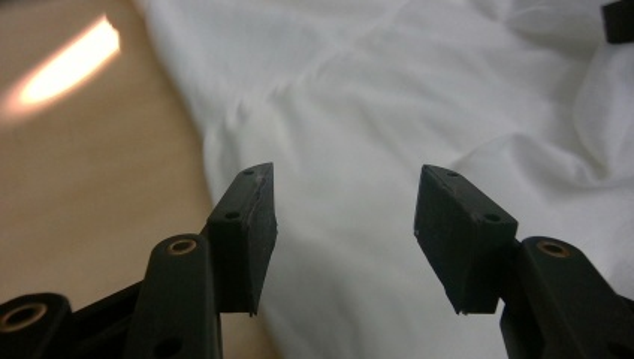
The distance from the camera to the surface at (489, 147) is twenty-one centimetres.
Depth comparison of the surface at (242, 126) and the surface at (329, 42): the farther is the surface at (329, 42).
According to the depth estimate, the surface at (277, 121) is twenty-three centimetres from the camera.
